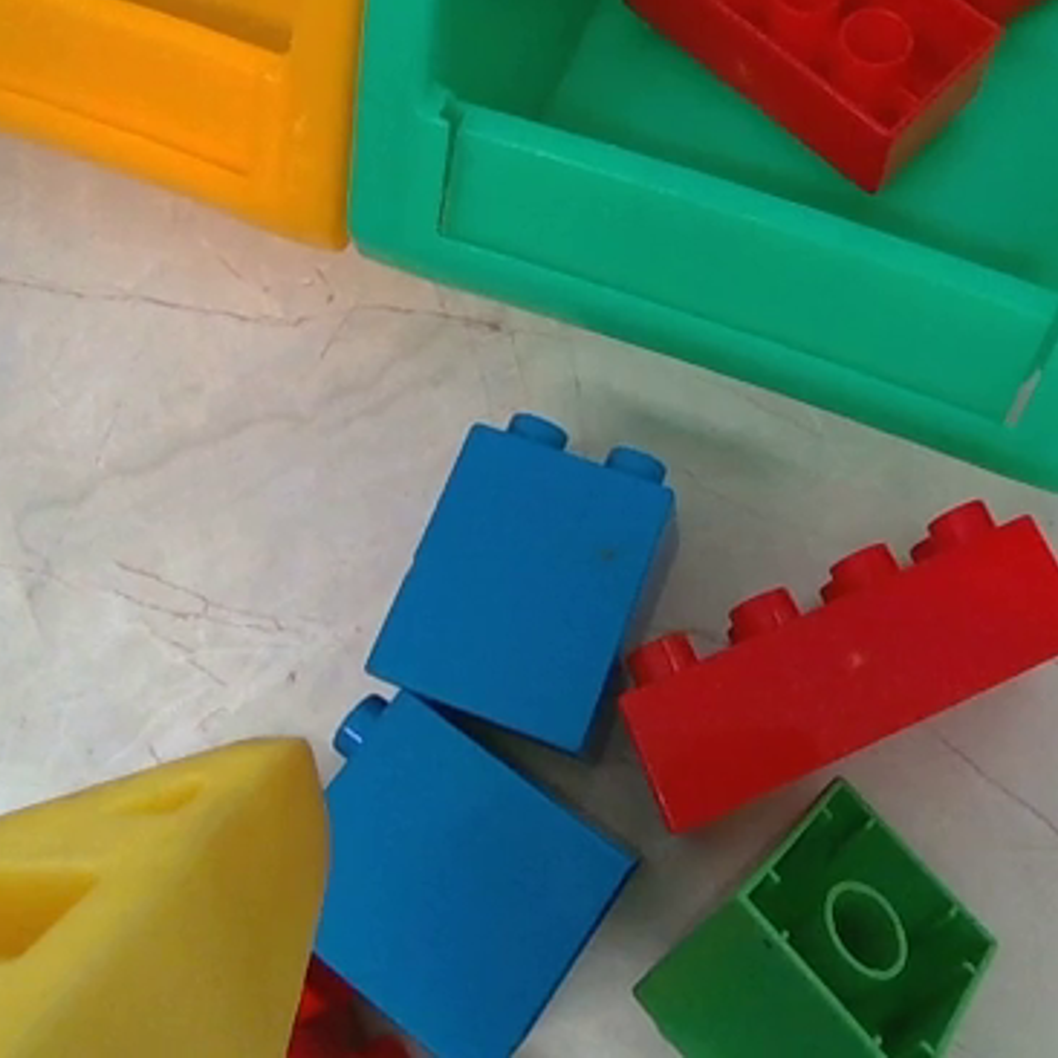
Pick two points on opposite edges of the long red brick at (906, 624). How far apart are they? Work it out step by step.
Real size: about 6.3 cm
Endpoints: (638, 753), (1055, 553)
Size in pixels = sqrt((1055 - 638)^2 + (753 - 553)^2) = 462 px
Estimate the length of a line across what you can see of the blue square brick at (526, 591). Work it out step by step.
Real size: about 3.8 cm
Endpoints: (473, 716), (584, 458)
Size in pixels = sqrt((584 - 473)^2 + (716 - 458)^2) = 281 px
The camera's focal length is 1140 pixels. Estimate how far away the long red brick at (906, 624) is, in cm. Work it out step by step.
Distance from the camera = focal length * real size / size in pixels = 1140 * 6.3 / 462 = 15.5 cm
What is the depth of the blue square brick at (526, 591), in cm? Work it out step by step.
Distance from the camera = focal length * real size / size in pixels = 1140 * 3.8 / 281 = 15.4 cm
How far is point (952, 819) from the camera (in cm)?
17.4
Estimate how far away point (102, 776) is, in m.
0.179
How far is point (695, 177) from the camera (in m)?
0.165
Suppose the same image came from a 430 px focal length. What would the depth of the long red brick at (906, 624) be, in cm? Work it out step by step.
Distance from the camera = focal length * real size / size in pixels = 430 * 6.3 / 462 = 5.9 cm
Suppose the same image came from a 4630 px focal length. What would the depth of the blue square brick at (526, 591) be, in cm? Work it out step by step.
Distance from the camera = focal length * real size / size in pixels = 4630 * 3.8 / 281 = 62.6 cm
